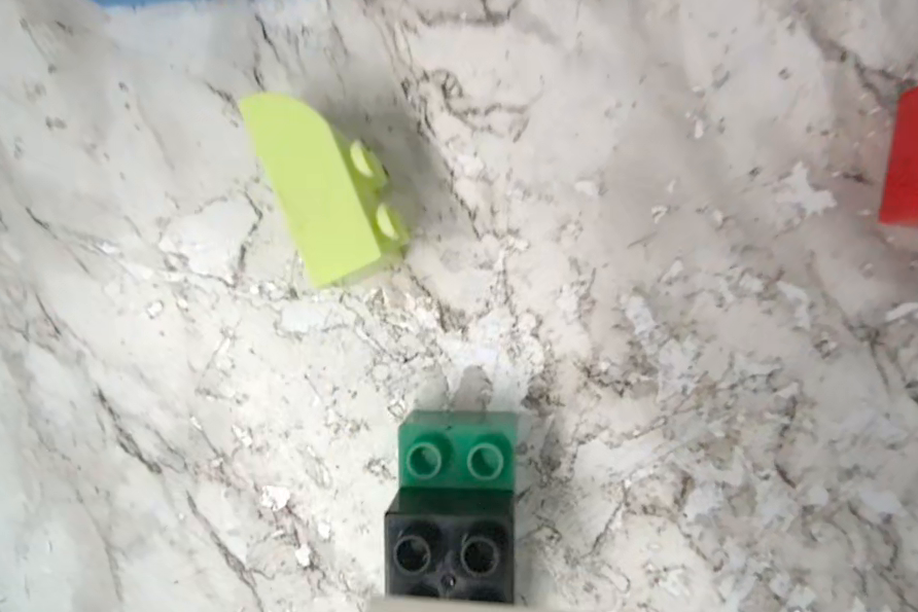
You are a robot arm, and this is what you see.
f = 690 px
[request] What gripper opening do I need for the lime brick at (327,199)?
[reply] Just about 0.026 m.
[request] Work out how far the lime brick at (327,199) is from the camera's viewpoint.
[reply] The depth is 0.169 m.
